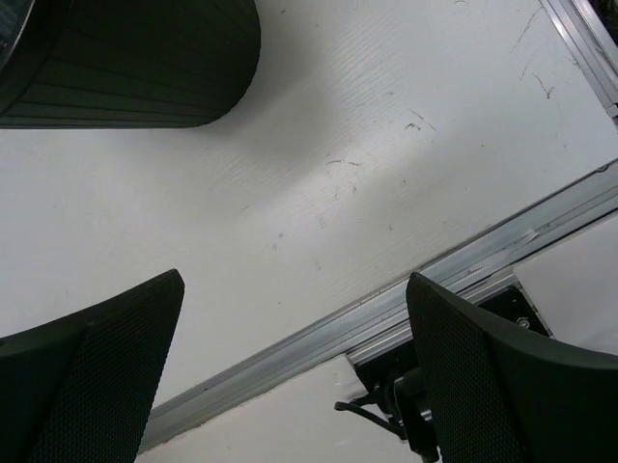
Query: Can you estimate how far the spot at pixel x=579, y=298 is from the spot at pixel x=537, y=264 in centimetres?
Result: 5 centimetres
Query: Looking at this photo, what's the depth of the spot at pixel x=323, y=82 in centimetres?
Result: 39 centimetres
Query: Okay, how far behind the spot at pixel x=291, y=97 does the spot at pixel x=89, y=259 sit in centimetres?
Result: 10 centimetres
